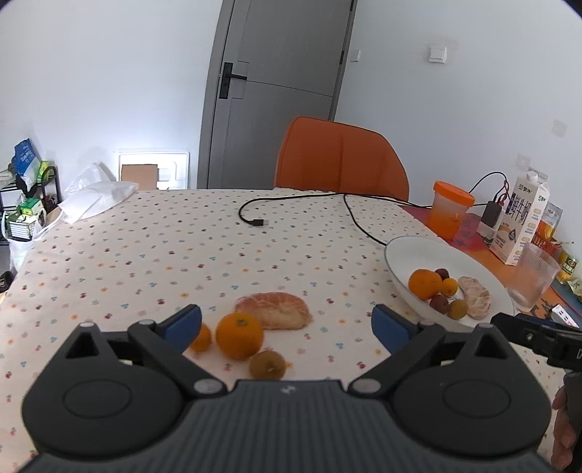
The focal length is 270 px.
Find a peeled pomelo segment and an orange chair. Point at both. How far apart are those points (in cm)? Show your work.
Peeled pomelo segment: at (275, 310), depth ≈ 24.5 cm
Orange chair: at (342, 156), depth ≈ 84.5 cm
Gap in the image plane ≈ 39.4 cm
Depth gap = 84.5 − 24.5 = 60.0 cm
Total distance = √(gap in the image plane² + depth gap²) = √(39.4² + 60.0²) = 71.8 cm
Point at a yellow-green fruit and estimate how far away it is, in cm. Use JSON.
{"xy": [267, 364], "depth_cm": 18.4}
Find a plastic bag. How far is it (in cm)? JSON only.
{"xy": [95, 200], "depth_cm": 34.4}
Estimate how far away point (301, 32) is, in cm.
137.0
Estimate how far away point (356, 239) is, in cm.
43.8
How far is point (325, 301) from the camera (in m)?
0.290
